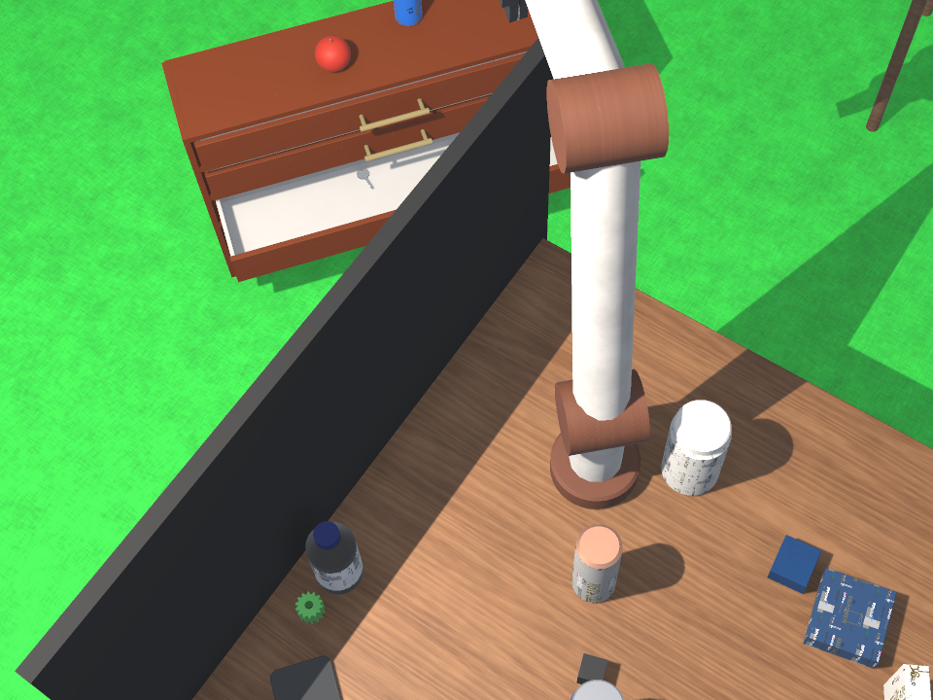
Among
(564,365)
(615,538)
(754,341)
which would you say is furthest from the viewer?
(754,341)

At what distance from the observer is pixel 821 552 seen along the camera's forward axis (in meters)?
1.647

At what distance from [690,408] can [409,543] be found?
38.4cm

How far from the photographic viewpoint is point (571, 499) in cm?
167.4

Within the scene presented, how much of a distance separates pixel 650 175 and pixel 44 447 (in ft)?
4.696

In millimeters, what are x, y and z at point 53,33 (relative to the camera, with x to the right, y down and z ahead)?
(-1003, -769, 3274)

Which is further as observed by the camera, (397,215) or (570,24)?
(397,215)

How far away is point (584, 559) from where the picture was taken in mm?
1515

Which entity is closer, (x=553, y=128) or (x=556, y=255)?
(x=553, y=128)

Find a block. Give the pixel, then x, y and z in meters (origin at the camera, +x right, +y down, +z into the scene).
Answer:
(794, 564), at (0.393, 0.257, 1.613)

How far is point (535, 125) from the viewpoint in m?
1.617

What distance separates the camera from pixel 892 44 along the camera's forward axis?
10.408 ft

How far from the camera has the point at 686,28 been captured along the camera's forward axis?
321.6 cm

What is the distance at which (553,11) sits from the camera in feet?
4.177

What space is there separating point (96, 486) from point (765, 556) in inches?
60.39

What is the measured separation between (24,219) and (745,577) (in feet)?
6.570

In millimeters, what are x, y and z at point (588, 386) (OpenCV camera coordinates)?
(134, 40, 1479)

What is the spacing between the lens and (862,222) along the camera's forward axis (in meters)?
2.942

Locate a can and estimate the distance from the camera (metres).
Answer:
(596,563), 1.511 metres
